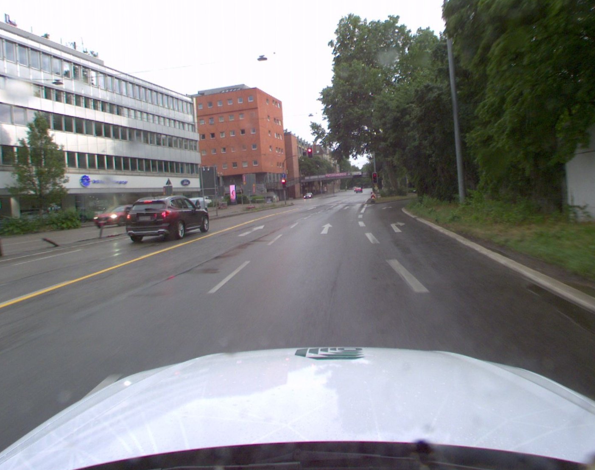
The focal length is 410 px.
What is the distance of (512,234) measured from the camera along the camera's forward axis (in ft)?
34.0

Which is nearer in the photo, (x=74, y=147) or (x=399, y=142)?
(x=399, y=142)

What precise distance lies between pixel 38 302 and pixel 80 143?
40906 millimetres

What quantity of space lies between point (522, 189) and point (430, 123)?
8629mm

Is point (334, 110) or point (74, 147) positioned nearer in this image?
point (74, 147)

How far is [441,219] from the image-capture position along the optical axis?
16.7 m

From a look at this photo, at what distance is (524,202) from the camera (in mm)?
13786

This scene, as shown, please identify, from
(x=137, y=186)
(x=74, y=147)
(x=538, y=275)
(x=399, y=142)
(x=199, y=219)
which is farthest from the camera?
(x=137, y=186)

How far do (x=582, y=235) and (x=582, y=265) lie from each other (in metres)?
2.77

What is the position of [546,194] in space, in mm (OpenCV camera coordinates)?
(10229, -1657, 16131)

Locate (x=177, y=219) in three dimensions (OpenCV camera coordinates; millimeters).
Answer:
(-4391, -611, 15650)

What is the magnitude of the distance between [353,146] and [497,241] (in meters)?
52.8

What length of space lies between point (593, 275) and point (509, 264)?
1.64m

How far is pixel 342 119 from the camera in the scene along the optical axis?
178 ft

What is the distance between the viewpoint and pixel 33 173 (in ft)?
109

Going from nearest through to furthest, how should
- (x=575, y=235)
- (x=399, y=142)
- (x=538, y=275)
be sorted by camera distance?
(x=538, y=275)
(x=575, y=235)
(x=399, y=142)

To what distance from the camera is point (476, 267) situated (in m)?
7.78

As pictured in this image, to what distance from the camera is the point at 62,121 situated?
132 ft

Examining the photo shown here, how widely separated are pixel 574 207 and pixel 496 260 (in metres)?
5.36

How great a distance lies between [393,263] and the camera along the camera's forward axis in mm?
8601

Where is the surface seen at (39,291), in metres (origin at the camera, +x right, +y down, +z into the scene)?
(-4.37, 0.91, 7.46)

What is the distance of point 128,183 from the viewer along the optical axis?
48.3 meters

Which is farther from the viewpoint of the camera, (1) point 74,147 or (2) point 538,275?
(1) point 74,147
